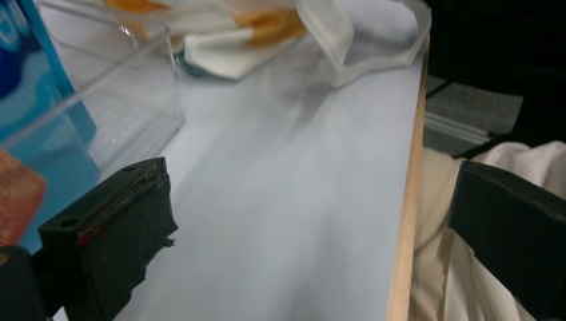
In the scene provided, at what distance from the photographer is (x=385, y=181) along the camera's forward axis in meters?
0.221

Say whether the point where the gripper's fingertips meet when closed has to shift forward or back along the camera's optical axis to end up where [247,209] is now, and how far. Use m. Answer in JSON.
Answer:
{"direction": "forward", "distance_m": 0.081}

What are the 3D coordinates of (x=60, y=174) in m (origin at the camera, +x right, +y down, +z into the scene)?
(-0.118, 0.007, 0.152)

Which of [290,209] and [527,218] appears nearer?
[527,218]

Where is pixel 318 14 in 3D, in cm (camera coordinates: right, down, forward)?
(2.2, -9.3, 18.4)

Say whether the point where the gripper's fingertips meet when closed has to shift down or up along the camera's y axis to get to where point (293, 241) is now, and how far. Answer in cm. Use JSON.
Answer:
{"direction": "down", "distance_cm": 4.3}

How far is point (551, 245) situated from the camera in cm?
6.1

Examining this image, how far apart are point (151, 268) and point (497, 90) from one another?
1.474m

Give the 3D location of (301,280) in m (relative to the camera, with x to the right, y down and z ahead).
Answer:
(0.010, 0.069, 0.168)

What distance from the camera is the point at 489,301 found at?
0.657ft

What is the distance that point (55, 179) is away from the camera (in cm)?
14.9

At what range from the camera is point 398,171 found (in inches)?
8.99

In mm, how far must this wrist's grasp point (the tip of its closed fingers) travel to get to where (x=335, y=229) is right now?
90

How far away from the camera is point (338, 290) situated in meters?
0.166

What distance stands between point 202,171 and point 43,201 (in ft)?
0.300

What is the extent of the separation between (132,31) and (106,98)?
0.261 ft

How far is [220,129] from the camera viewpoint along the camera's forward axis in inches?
9.44

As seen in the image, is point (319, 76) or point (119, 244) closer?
point (119, 244)

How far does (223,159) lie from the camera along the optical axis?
8.65 inches

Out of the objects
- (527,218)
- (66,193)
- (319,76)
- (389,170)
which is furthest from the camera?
(319,76)

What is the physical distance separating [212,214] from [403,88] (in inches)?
9.07

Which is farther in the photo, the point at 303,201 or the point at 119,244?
the point at 303,201

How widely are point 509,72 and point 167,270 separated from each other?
399 mm

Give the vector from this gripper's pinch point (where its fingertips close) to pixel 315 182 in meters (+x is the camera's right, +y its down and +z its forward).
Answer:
(0.014, 0.009, 0.100)

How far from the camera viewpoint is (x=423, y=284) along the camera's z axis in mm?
233

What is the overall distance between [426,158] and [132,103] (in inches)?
11.57

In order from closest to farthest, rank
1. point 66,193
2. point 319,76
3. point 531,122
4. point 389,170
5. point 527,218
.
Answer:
point 527,218 < point 66,193 < point 389,170 < point 319,76 < point 531,122
